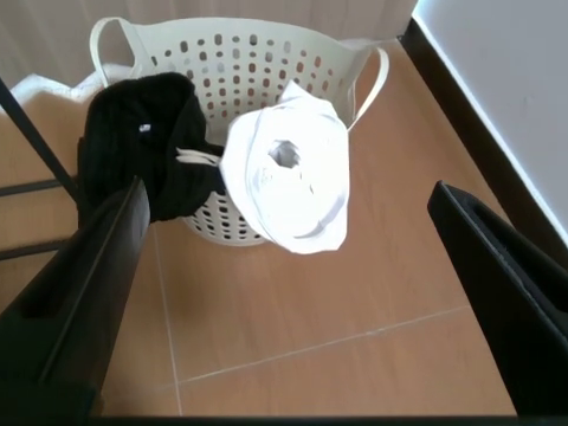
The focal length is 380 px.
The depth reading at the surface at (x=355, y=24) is 115.3 cm.
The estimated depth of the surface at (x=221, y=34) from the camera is 75.7 cm.
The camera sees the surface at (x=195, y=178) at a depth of 52.0 cm.
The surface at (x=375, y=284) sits 84.9 cm from the camera.
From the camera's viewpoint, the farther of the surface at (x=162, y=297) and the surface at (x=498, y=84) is the surface at (x=498, y=84).
